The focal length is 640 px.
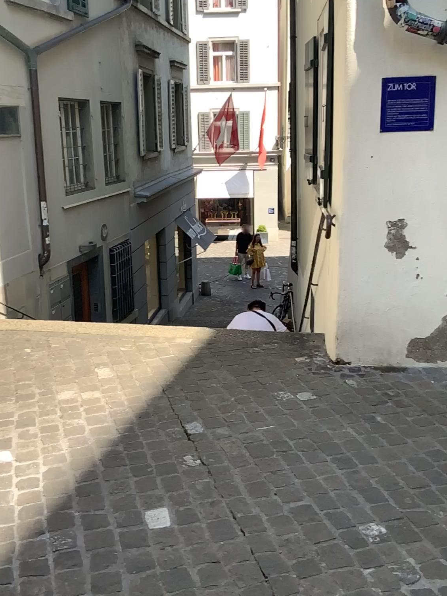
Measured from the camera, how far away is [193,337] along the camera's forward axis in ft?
14.5

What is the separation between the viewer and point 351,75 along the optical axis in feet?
10.9

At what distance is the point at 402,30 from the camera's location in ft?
10.7

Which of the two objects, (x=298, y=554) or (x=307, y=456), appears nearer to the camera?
(x=298, y=554)

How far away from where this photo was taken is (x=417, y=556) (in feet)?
7.02

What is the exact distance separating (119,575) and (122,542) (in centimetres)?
16

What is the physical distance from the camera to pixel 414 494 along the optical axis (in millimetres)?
2477

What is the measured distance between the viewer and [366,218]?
3524 millimetres

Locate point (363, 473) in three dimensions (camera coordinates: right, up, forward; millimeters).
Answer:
(566, -710, 2612)

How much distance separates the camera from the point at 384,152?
3.43 metres

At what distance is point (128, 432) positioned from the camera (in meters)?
2.92

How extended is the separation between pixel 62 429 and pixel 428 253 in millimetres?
2153

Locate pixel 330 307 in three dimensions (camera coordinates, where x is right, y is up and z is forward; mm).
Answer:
(624, -53, 3714)

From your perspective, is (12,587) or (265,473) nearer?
(12,587)

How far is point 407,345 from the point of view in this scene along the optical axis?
367cm

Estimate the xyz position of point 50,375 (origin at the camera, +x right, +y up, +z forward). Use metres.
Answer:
(-0.99, -0.45, 3.66)

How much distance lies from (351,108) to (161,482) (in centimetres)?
214

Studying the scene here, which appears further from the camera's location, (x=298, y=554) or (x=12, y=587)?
(x=298, y=554)

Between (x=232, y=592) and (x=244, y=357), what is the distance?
2.08 metres

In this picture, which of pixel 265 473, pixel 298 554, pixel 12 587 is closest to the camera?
pixel 12 587

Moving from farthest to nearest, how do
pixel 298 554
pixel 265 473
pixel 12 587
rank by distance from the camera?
pixel 265 473 > pixel 298 554 > pixel 12 587

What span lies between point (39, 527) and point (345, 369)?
6.68 ft

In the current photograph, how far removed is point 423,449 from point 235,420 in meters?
0.85
